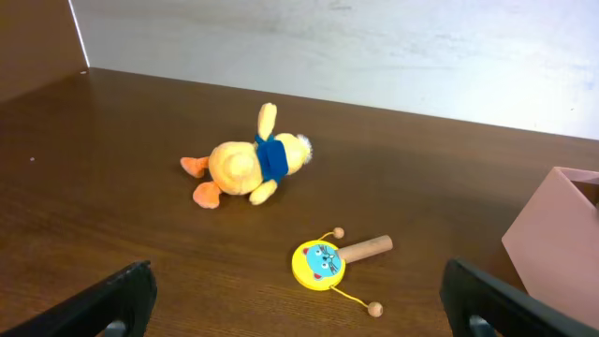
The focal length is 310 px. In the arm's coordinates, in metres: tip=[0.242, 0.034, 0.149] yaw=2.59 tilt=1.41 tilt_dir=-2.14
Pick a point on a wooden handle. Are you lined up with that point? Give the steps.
Wooden handle: pixel (352, 253)
Where the gripper would land if lowered straight down: below the picture
Offset right in the picture ~ 0.065 m
Offset up in the picture ~ 0.134 m
Picture right, in the arm's axes = (cos(yaw), sin(yaw)) = (cos(2.59), sin(2.59)) = (-0.852, 0.524)
Picture up, in the arm's axes = (-sin(yaw), cos(yaw)) = (-0.524, -0.852)
Move = offset right * picture right + offset up * picture up = 0.065 * (-0.852, 0.524) + 0.134 * (-0.524, -0.852) = (-0.126, -0.080) m
Goal = tip + move = (0.242, 0.034) + (-0.126, -0.080) = (0.116, -0.046) m
Length of the move = sqrt((-0.126)**2 + (-0.080)**2) = 0.149 m
Lined up (within 0.02 m)? 0.149 >= 0.02, so no
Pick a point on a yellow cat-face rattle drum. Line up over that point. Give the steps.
Yellow cat-face rattle drum: pixel (319, 260)
Where the gripper would land if lowered straight down: below the picture
Offset right in the picture ~ 0.033 m
Offset up in the picture ~ 0.122 m
Picture right, in the arm's axes = (cos(yaw), sin(yaw)) = (cos(2.59), sin(2.59)) = (-0.852, 0.524)
Picture up, in the arm's axes = (-sin(yaw), cos(yaw)) = (-0.524, -0.852)
Move = offset right * picture right + offset up * picture up = 0.033 * (-0.852, 0.524) + 0.122 * (-0.524, -0.852) = (-0.092, -0.087) m
Goal = tip + move = (0.242, 0.034) + (-0.092, -0.087) = (0.150, -0.053) m
Length of the move = sqrt((-0.092)**2 + (-0.087)**2) = 0.127 m
Lined up before the move (within 0.02 m)? 0.127 >= 0.02, so no
